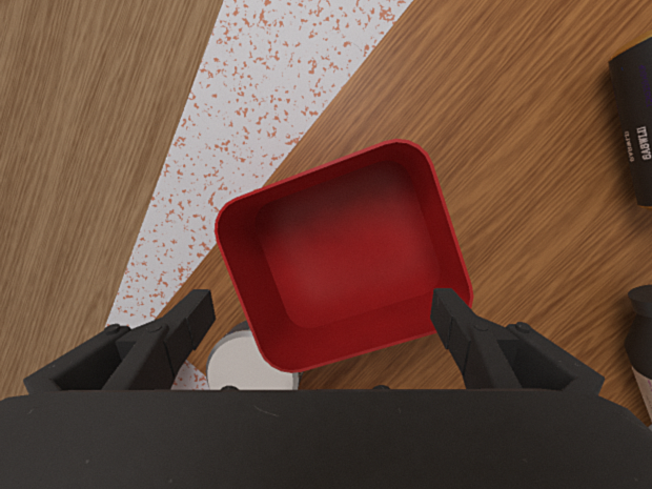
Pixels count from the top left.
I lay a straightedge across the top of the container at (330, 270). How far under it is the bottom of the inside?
6.9 cm
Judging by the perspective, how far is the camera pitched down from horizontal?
79 deg
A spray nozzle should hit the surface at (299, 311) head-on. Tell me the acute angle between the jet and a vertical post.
0 deg
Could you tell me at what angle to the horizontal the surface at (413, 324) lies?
90 deg
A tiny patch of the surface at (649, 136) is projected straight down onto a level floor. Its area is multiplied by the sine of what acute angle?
9 deg
